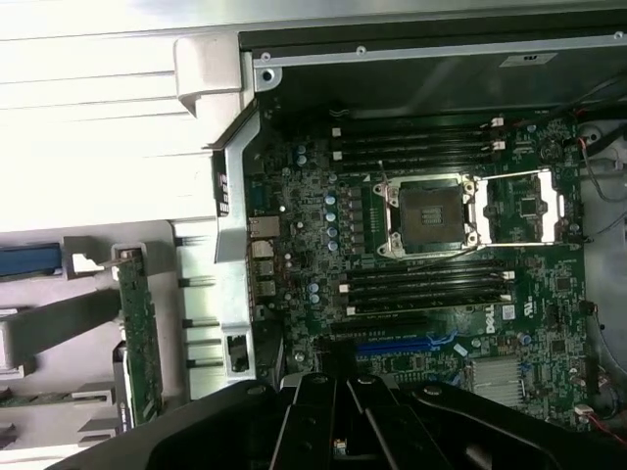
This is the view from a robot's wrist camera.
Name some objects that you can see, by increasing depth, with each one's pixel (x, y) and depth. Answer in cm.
1. blue plastic part: [38, 259], 30.1 cm
2. green RAM module: [143, 391], 30.7 cm
3. blue plastic part: [258, 193], 34.2 cm
4. blue plastic part: [426, 344], 34.7 cm
5. silver metal heatsink: [496, 379], 35.0 cm
6. green computer motherboard: [449, 249], 35.3 cm

